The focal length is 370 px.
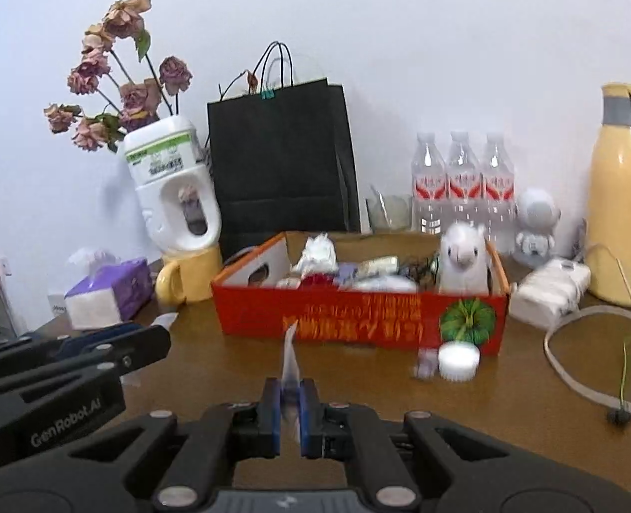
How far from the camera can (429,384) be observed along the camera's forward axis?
31.6cm

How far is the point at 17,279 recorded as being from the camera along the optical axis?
1.317m

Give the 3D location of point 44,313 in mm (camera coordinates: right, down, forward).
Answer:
(-1183, 217, 1303)

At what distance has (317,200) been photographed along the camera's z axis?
63.1 cm

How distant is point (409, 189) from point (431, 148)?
0.098 metres

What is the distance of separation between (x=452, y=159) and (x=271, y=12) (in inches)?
18.20

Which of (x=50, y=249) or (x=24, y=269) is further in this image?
(x=24, y=269)

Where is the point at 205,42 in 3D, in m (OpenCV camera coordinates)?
(-0.231, -0.483, 0.706)

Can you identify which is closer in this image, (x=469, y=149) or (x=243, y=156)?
(x=469, y=149)

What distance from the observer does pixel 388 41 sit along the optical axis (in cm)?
60.4

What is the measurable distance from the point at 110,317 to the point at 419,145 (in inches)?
22.89

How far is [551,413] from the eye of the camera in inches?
9.87

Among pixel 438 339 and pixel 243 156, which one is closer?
pixel 438 339

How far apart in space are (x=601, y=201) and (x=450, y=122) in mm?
306

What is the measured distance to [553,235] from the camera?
581 millimetres

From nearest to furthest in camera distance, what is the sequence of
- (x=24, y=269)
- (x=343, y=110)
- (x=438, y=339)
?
(x=438, y=339)
(x=343, y=110)
(x=24, y=269)

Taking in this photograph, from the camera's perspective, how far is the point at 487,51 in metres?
0.550

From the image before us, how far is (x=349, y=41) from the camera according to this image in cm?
62.5

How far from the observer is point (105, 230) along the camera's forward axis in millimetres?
995

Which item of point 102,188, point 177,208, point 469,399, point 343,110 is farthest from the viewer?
point 102,188

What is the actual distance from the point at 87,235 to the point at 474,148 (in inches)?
43.42

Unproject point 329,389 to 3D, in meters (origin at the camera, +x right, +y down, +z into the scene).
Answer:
(0.014, 0.121, 0.328)

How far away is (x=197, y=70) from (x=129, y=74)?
0.206 m
